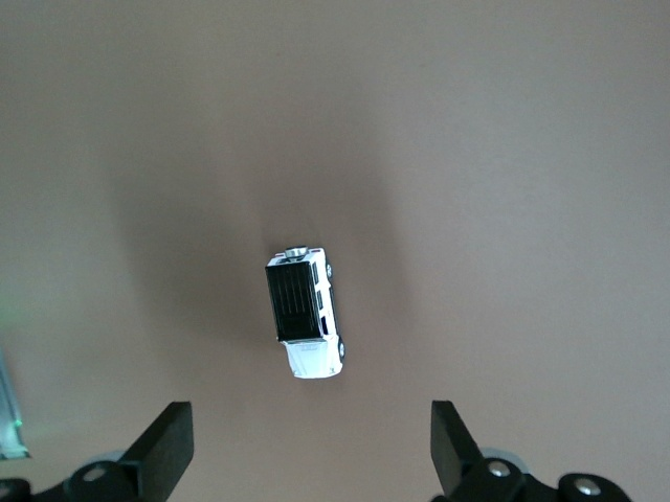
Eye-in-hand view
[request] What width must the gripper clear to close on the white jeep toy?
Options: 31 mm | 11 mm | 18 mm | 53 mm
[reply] 53 mm
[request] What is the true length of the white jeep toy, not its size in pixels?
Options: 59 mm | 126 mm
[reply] 126 mm
